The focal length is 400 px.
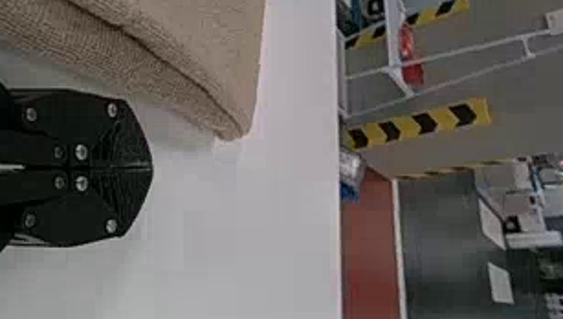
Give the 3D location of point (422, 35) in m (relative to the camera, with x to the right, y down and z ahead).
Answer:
(0.781, -0.685, 2.200)

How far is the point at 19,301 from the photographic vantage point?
170 mm

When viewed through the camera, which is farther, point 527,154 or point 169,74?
point 527,154

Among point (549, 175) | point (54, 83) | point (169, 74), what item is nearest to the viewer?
point (54, 83)

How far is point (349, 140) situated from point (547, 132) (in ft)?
3.349

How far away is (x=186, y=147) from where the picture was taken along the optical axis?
0.266 m

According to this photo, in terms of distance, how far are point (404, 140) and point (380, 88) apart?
1.020 feet

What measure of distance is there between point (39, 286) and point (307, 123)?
0.278 meters

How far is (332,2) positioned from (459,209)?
486.8 cm

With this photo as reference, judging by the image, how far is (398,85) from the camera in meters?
1.959

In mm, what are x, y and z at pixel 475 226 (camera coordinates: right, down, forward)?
(2697, 931, 5471)

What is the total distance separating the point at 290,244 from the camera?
343 mm

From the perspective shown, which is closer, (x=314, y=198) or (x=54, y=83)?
(x=54, y=83)

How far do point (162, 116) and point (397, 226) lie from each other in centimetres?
289.8

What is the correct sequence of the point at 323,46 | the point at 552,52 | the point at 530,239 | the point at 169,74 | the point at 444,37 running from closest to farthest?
the point at 169,74 → the point at 323,46 → the point at 552,52 → the point at 444,37 → the point at 530,239

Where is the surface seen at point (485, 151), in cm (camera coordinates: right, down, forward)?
(118.7, -4.7, 230.5)

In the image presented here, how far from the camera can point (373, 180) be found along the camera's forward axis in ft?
9.205

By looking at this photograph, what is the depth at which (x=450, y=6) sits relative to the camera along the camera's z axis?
2153 mm

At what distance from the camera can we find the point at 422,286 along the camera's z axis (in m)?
3.231

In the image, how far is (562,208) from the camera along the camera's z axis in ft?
35.653

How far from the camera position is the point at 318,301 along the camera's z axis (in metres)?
0.360

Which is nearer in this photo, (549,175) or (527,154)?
(527,154)

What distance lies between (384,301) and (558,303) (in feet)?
37.567
